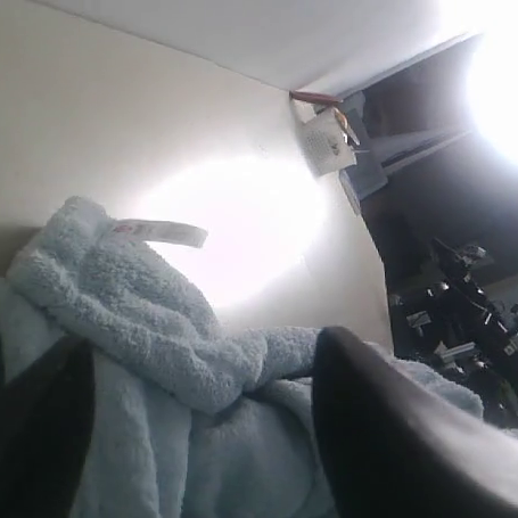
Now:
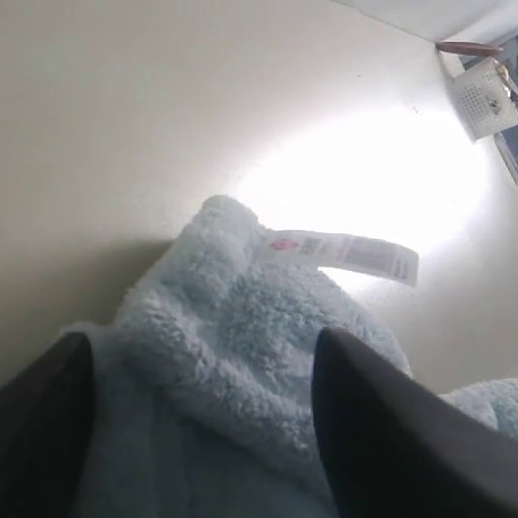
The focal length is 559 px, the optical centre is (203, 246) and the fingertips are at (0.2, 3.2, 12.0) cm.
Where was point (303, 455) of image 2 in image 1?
[133, 348]
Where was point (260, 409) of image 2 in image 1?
[107, 320]
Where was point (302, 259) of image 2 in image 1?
[134, 237]
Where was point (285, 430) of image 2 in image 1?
[122, 333]
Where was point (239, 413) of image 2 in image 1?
[94, 322]
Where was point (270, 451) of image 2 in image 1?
[112, 345]
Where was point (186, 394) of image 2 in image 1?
[61, 310]
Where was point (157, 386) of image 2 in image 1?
[43, 305]
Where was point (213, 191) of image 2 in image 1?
[74, 194]
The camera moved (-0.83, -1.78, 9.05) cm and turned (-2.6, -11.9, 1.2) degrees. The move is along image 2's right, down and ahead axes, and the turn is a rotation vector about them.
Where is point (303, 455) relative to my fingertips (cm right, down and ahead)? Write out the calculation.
In image 1: (133, 348)
Lens distortion: small
Without the rotation = (133, 348) rotated by (2.6, 11.9, -1.2) degrees = (252, 322)
Shift in y = 322 − 455 = -133 px
Pixels from centre = 322 − 246 = 76 px
Depth = (focal length × move down − pixels from centre × move ahead) / shift = (559 × (-1.78) − 76 × 9.05) / (-133) = (-995.02 − 687.8) / (-133) = -1682.82 / (-133) = 12.7 cm
Right of the camera = (x − centre x) × depth / focal length = (303 − 203) × 12.7 / 559 = 2.3 cm
Down from the camera = (y − centre y) × depth / focal length = (455 − 246) × 12.7 / 559 = 4.7 cm
From the fingertips = (right, down, depth) − fingertips = (2.3, 4.7, 12.7) − (0.2, 3.2, 12.0) = (2.1, 1.5, 0.7) cm
Between the fingers? maybe
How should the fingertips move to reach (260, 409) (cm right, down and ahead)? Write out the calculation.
In image 1: (107, 320)
Lens distortion: small
Without the rotation = (107, 320) rotated by (2.6, 11.9, -1.2) degrees = (226, 294)
Shift in y = 294 − 409 = -115 px
Pixels from centre = 294 − 246 = 48 px
Depth = (focal length × move down − pixels from centre × move ahead) / shift = (559 × (-1.78) − 48 × 9.05) / (-115) = (-995.02 − 434.4) / (-115) = -1429.42 / (-115) = 12.4 cm
Right of the camera = (x − centre x) × depth / focal length = (260 − 203) × 12.4 / 559 = 1.3 cm
Down from the camera = (y − centre y) × depth / focal length = (409 − 246) × 12.4 / 559 = 3.6 cm
From the fingertips = (right, down, depth) − fingertips = (1.3, 3.6, 12.4) − (0.2, 3.2, 12.0) = (1.1, 0.4, 0.4) cm
Between the fingers? yes
